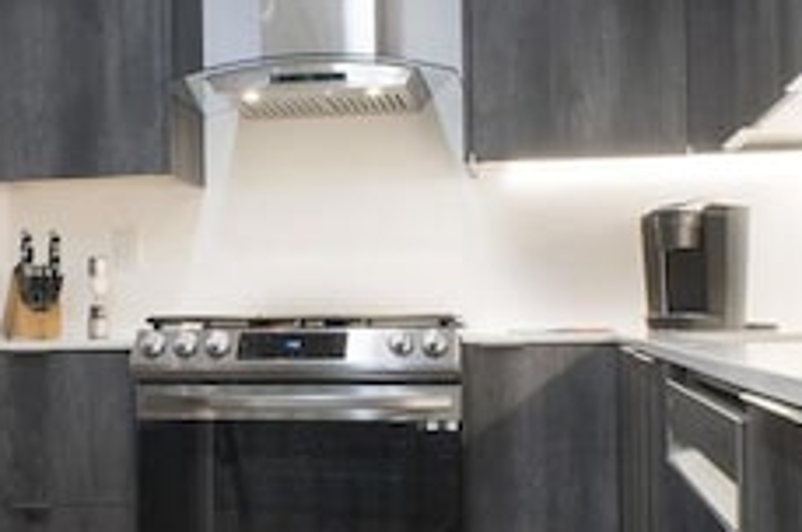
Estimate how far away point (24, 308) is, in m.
3.475
